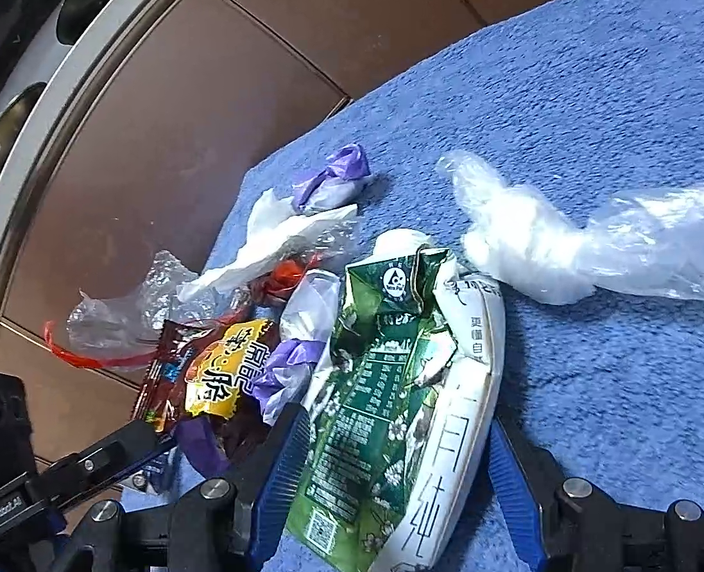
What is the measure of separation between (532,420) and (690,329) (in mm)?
56

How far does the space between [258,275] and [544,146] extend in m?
0.180

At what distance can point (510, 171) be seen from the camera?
16.4 cm

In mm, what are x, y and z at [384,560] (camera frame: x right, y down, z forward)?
(7, 78, 92)

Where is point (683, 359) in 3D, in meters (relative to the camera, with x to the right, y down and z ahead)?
(0.089, 0.019, 0.078)

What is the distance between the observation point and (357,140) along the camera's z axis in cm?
30.8

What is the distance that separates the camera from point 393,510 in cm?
9.7

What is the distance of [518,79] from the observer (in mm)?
191

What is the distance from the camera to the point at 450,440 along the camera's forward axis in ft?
0.316

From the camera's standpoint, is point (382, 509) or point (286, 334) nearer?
point (382, 509)

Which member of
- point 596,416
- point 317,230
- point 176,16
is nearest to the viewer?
point 596,416

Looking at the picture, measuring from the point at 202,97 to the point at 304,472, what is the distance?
507mm

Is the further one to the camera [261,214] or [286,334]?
[261,214]

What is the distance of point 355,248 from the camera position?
0.228 m

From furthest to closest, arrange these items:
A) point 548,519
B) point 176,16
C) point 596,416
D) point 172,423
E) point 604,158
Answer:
point 176,16 > point 172,423 > point 604,158 > point 596,416 > point 548,519

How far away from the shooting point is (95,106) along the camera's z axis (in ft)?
1.341

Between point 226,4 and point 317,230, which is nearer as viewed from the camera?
point 317,230

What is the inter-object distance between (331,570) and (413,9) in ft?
2.303

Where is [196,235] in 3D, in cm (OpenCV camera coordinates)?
(-22.8, -7.5, 54.1)

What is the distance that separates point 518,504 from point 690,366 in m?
0.061

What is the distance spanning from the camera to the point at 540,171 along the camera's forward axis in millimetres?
150

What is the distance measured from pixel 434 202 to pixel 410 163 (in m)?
0.049

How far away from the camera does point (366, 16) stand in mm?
507
